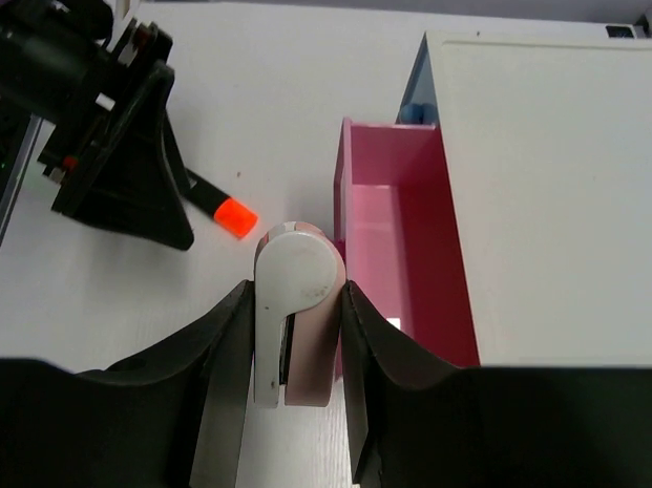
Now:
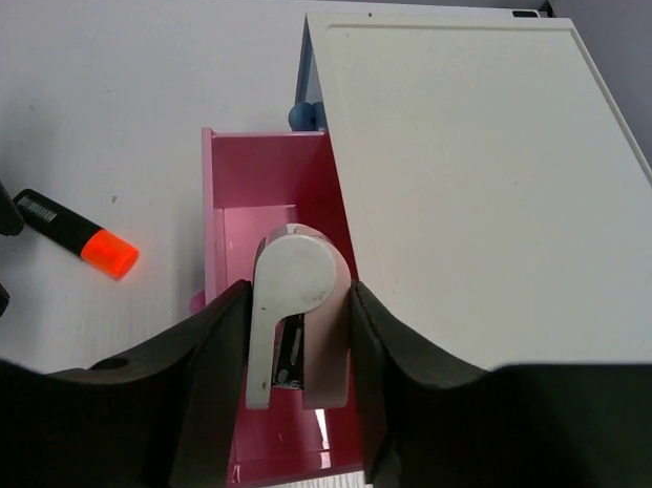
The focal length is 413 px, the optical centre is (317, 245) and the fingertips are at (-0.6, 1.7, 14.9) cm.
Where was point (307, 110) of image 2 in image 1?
[416, 110]
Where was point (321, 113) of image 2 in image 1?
[432, 114]
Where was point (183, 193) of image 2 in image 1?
[295, 174]
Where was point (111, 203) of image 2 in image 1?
[237, 177]
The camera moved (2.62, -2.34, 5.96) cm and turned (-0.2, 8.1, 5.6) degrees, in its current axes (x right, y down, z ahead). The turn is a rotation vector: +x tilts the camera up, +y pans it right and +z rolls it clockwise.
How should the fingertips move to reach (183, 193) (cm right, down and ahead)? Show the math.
Same point in image 1: (295, 174)
Lens distortion: small
Corrected for the turn = (295, 174) rotated by (0.2, -8.1, -5.6) degrees = (229, 177)
Shift in x = 229 - 183 = 46 px
Pixels from centre = 229 - 317 = -88 px
Depth = (focal length * move right - pixels from centre * move ahead) / shift = (413 * 2.62 - (-88) * 5.96) / 46 = (1082.06 - (-524.48)) / 46 = 1606.54 / 46 = 34.9 cm
Right of the camera = (x - centre x) * depth / focal length = (183 - 317) * 34.9 / 413 = -11.3 cm
Down from the camera = (y - centre y) * depth / focal length = (193 - 245) * 34.9 / 413 = -4.4 cm
Offset = (right, down, depth) - fingertips = (-11.3, -4.4, 34.9) - (-0.6, 1.7, 14.9) = (-10.7, -6.1, 20.0) cm
Would the fingertips close on that exact spot? no
